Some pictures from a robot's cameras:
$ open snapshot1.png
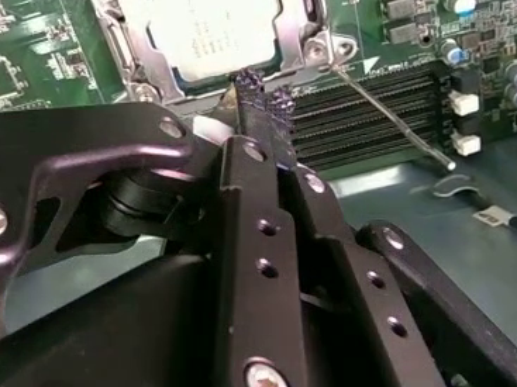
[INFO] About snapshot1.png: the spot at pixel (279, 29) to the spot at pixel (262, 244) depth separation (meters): 0.118
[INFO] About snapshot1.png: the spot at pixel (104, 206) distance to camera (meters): 0.106
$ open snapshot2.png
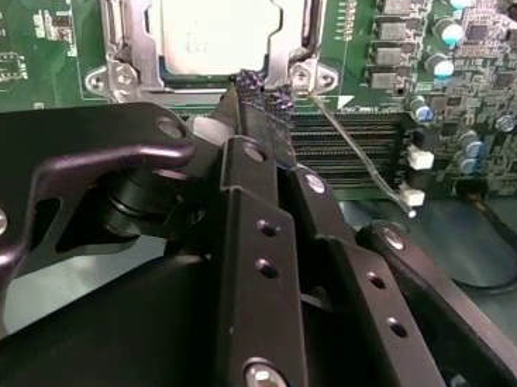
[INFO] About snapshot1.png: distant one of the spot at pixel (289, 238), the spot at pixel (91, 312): spot at pixel (289, 238)
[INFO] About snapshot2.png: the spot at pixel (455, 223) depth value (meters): 0.264
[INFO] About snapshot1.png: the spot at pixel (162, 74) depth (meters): 0.215
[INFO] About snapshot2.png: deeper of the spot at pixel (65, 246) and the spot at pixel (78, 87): spot at pixel (78, 87)
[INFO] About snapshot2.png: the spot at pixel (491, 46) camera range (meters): 0.230
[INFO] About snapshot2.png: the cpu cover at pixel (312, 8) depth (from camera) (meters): 0.209
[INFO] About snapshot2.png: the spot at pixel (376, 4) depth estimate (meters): 0.213
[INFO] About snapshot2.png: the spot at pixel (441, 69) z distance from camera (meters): 0.224
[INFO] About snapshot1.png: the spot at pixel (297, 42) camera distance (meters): 0.212
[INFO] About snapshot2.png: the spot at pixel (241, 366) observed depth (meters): 0.065
